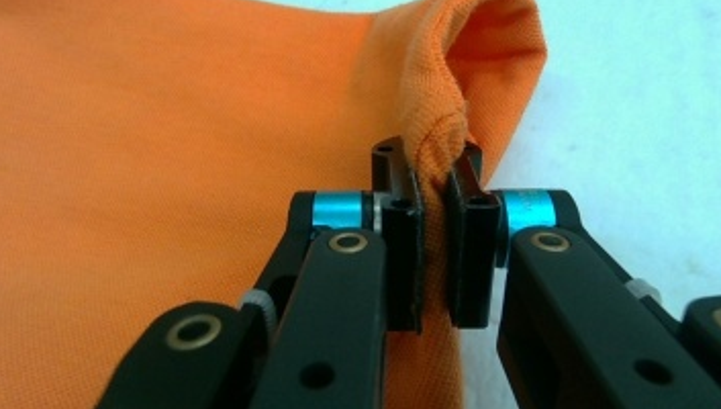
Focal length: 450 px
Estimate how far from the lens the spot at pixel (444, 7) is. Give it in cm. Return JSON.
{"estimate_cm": 9.9}
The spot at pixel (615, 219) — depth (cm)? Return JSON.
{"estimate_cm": 11.5}
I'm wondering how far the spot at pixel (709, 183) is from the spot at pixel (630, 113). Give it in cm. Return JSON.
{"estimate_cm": 2.9}
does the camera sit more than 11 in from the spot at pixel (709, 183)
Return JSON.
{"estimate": false}
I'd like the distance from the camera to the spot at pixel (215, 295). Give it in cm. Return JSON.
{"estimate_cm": 10.4}
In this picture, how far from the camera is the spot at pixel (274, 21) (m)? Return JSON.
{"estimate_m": 0.146}
